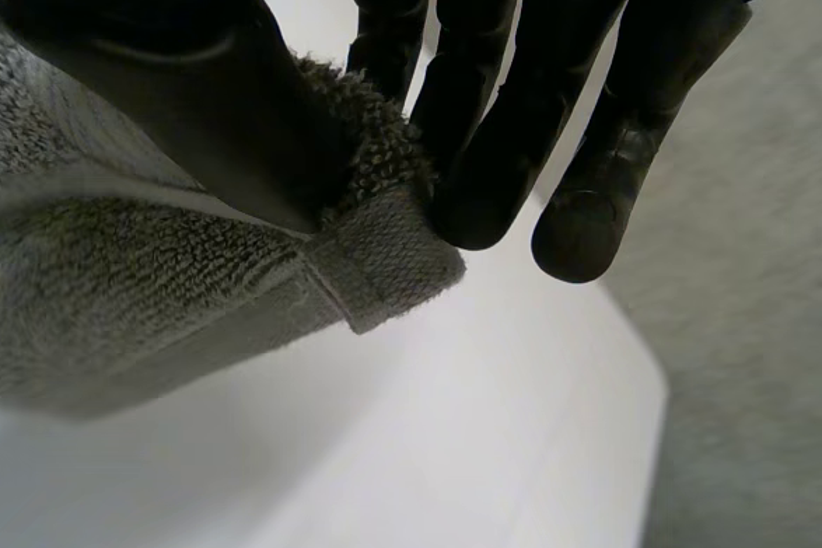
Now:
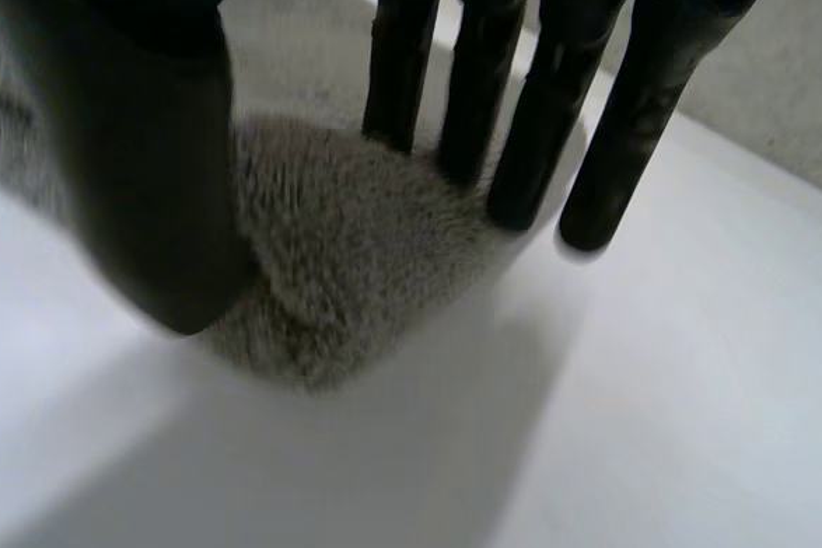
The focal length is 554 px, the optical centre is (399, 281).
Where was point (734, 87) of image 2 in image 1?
[555, 165]
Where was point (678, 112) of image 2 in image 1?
hidden
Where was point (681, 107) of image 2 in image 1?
hidden
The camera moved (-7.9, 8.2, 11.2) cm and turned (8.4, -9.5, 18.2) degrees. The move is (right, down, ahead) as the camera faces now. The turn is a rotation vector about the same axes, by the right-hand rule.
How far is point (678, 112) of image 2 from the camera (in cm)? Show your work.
Match in image 1: hidden, so can't triangulate
Depth by eye ≈ 60.7 cm
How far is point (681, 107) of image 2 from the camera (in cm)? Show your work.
Match in image 1: hidden, so can't triangulate
Depth by eye ≈ 60.6 cm
